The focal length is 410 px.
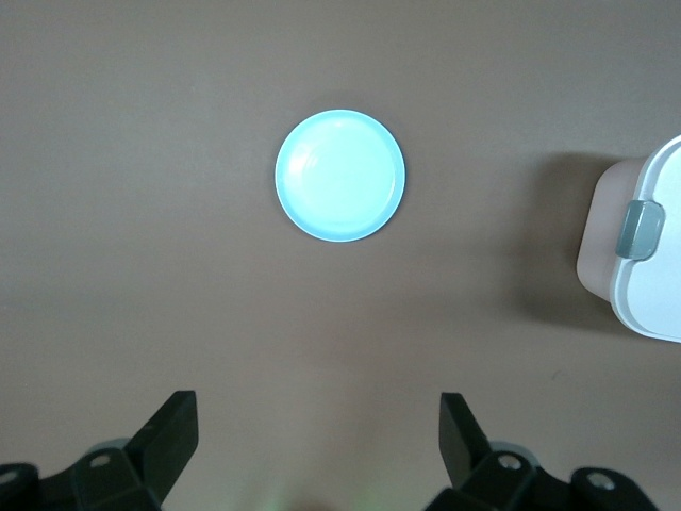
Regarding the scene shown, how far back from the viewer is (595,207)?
22.67 inches

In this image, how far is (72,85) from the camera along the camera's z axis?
59.7 centimetres

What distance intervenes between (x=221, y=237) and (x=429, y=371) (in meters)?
0.384

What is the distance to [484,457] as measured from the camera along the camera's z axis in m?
0.113

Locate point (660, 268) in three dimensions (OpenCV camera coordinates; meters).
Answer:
(0.356, 0.010, 0.460)

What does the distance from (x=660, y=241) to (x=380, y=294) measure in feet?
1.161

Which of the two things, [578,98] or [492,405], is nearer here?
[578,98]

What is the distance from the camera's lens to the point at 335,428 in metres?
0.673

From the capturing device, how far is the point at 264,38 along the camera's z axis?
579 mm

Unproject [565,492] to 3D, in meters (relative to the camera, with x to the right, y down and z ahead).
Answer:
(0.054, 0.057, 0.100)

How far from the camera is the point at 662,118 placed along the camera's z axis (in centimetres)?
58.0

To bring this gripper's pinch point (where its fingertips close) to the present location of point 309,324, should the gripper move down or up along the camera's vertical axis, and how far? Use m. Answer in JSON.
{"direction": "down", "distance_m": 0.038}

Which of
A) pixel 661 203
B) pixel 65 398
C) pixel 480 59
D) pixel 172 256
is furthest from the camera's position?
pixel 65 398

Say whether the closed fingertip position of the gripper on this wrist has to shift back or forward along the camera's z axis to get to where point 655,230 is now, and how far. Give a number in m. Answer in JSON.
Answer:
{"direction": "forward", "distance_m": 0.285}

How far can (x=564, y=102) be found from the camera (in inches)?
22.86

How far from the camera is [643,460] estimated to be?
66.6 centimetres

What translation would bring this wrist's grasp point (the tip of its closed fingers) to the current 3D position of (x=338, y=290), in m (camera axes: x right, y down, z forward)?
(0.003, -0.016, 0.471)

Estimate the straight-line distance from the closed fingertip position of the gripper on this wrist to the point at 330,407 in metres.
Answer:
0.533

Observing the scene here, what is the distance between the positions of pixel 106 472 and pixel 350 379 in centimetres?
58.0

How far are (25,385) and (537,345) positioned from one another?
83.5 cm

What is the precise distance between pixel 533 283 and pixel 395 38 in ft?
1.348

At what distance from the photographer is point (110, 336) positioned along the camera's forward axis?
0.659m

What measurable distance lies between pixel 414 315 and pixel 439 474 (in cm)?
27.8

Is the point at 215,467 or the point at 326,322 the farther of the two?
the point at 215,467

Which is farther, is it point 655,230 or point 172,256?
point 172,256

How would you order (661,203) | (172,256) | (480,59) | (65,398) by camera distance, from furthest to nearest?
1. (65,398)
2. (172,256)
3. (480,59)
4. (661,203)

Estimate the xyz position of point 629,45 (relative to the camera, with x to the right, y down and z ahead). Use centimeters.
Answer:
(39.5, -29.7, 56.6)
